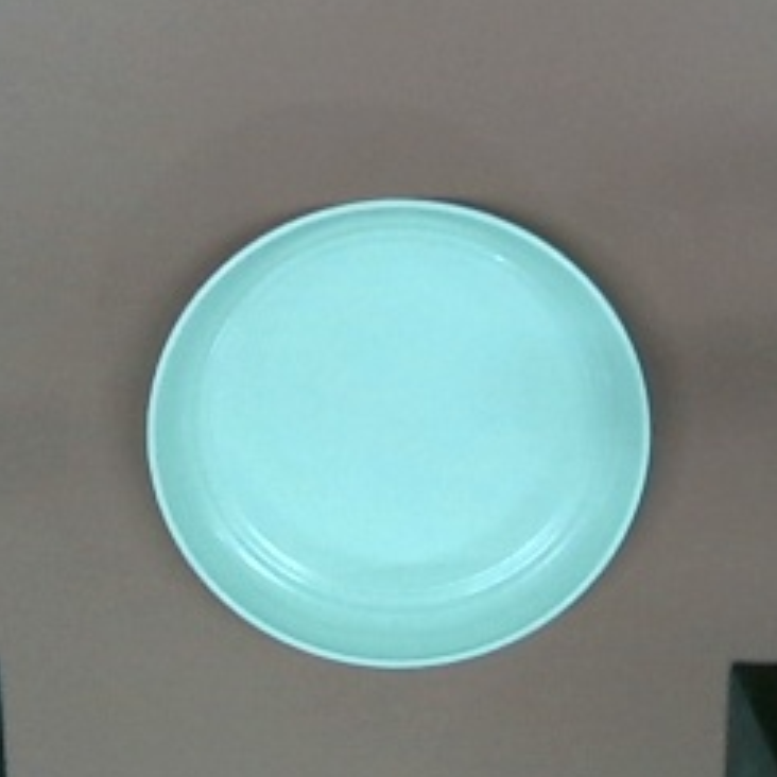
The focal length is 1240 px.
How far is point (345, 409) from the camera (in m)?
0.508
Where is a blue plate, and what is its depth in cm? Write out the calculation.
Position in the image: (402, 396)
Endpoints: (151, 434), (648, 434)
Span in the image = 648 − 151 = 497 px
Physical span ≈ 19.9 cm
Distance from the camera = focal length × physical span ÷ span in the image = 1240 × 19.9 ÷ 497 = 49.6 cm
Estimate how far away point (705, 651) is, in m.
0.538
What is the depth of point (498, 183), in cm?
48.9
